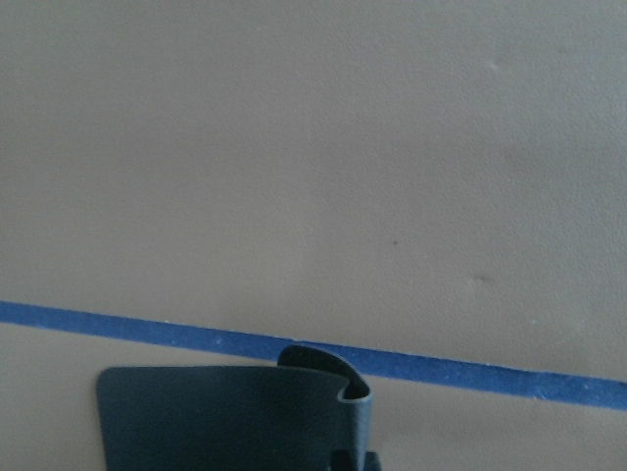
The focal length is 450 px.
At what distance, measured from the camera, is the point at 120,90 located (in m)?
0.19

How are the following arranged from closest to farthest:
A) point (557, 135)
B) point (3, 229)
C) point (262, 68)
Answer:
point (557, 135) → point (262, 68) → point (3, 229)

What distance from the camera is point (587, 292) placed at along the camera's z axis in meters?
0.15

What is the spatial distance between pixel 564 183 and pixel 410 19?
7.8 centimetres

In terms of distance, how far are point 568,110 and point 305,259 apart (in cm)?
10.5

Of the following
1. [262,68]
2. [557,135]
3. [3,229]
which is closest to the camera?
[557,135]

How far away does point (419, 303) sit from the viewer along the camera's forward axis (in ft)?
0.55

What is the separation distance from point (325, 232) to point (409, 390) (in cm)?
6.7

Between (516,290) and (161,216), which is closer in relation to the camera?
(516,290)

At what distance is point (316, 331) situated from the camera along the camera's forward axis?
0.578 feet

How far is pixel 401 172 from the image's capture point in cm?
16.5

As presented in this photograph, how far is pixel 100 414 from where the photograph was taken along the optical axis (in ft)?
0.64

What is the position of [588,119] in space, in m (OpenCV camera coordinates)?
(0.091, -0.038, 0.150)

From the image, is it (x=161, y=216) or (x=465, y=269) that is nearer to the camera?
(x=465, y=269)

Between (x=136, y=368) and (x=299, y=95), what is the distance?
0.13m

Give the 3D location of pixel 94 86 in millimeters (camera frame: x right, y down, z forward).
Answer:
(-93, -62, 191)

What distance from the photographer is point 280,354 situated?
0.18 m

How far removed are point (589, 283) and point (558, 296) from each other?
1.1 centimetres

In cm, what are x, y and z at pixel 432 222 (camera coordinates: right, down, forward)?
(4.3, -0.4, 16.4)

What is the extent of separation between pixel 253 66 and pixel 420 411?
0.476 ft

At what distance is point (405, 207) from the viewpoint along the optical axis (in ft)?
0.54

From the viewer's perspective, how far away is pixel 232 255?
0.18 meters

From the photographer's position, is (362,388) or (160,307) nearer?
(362,388)
